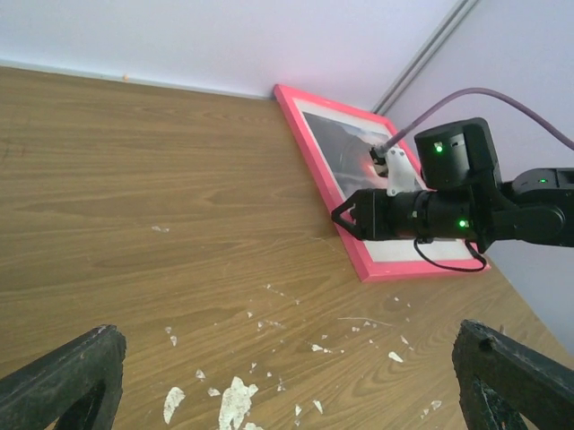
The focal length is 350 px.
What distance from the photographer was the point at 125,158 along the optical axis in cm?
41.8

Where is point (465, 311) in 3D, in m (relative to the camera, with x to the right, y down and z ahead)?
(0.290, 0.149, 0.564)

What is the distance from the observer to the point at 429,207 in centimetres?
38.7

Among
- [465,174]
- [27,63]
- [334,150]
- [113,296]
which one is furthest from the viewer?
[334,150]

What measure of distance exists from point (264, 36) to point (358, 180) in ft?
0.971

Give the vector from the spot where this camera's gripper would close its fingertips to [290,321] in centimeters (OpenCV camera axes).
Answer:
(0.4, 8.0, 29.6)

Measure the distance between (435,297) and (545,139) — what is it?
0.406 metres

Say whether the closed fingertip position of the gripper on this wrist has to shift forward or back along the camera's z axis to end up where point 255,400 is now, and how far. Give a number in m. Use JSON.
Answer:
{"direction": "forward", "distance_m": 0.224}

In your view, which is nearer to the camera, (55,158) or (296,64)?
(55,158)

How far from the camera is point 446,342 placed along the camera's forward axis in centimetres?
49.5

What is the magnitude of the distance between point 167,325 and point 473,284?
54.3cm

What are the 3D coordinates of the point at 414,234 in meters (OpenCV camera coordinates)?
(0.151, 0.018, 0.410)

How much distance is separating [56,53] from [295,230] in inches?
15.41

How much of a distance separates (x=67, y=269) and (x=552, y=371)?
1.136 ft

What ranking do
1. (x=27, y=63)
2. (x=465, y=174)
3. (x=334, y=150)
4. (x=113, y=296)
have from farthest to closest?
(x=334, y=150), (x=27, y=63), (x=465, y=174), (x=113, y=296)

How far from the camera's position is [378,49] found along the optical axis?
0.750m

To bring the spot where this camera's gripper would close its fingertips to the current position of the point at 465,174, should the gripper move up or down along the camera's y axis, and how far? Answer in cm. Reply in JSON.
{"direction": "up", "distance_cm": 7.9}

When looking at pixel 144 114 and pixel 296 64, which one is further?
pixel 296 64

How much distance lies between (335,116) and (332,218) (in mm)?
334

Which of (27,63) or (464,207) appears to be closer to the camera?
(464,207)

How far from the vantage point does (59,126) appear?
40.1 centimetres

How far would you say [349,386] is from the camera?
14.79 inches

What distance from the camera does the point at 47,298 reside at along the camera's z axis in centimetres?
28.8

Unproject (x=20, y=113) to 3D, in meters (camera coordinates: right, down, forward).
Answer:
(-0.294, -0.117, 0.385)

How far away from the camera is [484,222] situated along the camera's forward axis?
14.08 inches

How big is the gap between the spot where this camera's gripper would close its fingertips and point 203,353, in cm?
25.6

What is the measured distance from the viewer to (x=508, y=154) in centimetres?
72.4
